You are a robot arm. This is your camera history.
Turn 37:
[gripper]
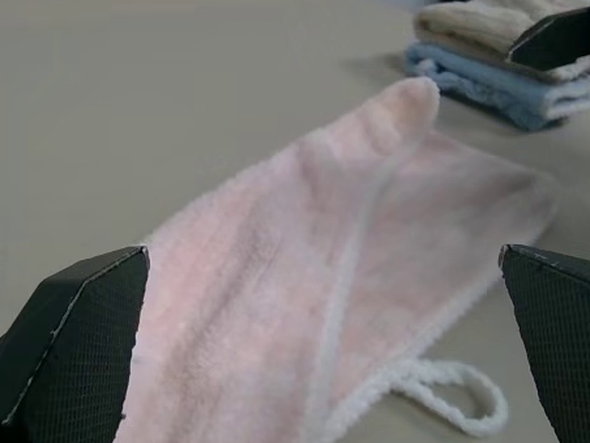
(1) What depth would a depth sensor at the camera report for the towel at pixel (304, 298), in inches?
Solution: 8.5
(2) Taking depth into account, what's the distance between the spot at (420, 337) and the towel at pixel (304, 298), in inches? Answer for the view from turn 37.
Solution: 1.9
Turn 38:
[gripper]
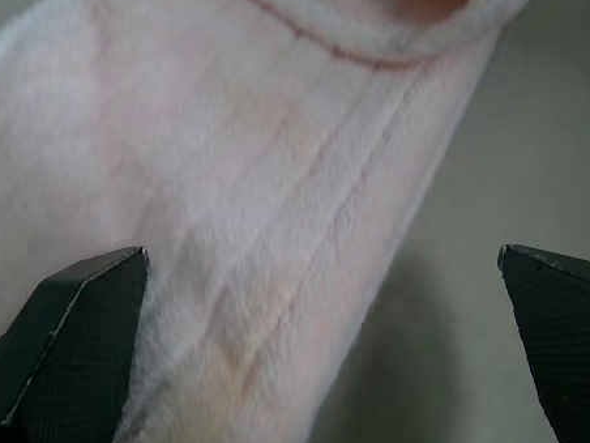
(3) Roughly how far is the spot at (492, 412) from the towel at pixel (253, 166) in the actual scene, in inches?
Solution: 2.8
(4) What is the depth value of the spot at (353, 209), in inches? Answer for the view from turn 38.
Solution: 4.7
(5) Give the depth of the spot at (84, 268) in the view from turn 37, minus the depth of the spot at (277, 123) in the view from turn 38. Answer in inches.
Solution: -1.6
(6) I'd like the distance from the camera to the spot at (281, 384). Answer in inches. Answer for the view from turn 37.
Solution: 7.2
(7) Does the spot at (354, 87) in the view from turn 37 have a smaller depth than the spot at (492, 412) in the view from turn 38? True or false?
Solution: false
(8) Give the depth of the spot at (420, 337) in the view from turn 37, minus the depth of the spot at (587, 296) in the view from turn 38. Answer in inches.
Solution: 5.3
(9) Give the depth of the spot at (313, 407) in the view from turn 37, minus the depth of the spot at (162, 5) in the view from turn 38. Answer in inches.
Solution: 1.6
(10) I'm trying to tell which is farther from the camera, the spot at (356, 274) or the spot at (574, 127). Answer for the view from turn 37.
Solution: spot at (574, 127)
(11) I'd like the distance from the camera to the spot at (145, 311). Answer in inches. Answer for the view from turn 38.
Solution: 3.7
